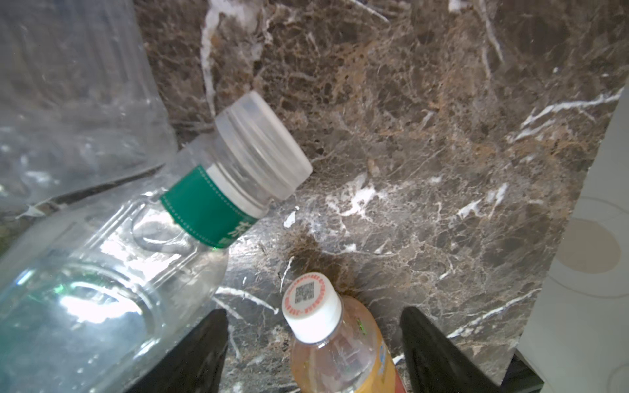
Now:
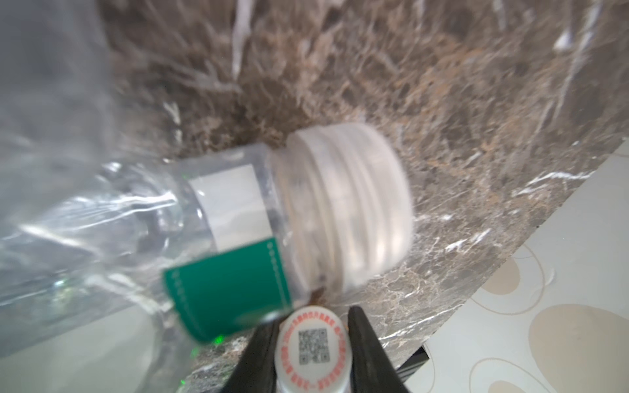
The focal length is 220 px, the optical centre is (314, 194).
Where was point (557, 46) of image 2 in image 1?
[452, 9]
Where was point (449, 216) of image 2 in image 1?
[438, 178]
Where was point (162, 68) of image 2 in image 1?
[177, 125]
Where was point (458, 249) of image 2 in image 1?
[476, 213]
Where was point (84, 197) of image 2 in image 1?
[152, 208]
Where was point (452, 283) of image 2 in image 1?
[500, 258]
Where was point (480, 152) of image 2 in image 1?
[432, 111]
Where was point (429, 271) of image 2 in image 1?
[454, 244]
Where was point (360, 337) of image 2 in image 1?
on the gripper
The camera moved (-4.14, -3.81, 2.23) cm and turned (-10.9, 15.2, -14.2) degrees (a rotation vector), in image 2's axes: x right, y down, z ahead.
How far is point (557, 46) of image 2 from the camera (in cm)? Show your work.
In image 1: (452, 9)
Lens distortion: small, but non-square pixels can throw off triangulation
Depth by eye ~ 9.8 cm
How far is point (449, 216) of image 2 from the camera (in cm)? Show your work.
In image 1: (438, 178)
Lens distortion: small
With the camera's turn undone = (438, 178) rotated by (10.9, -15.2, 14.2) degrees = (377, 161)
Disparity in x = 377 - 449 = -72 px
Pixels from centre = 377 - 314 = 63 px
Depth = (focal length * move right - pixels from centre * move ahead) / disparity = (220 * (-4.14) - 63 * 2.23) / (-72) = (-910.8 - 140.49) / (-72) = -1051.29 / (-72) = 14.6 cm
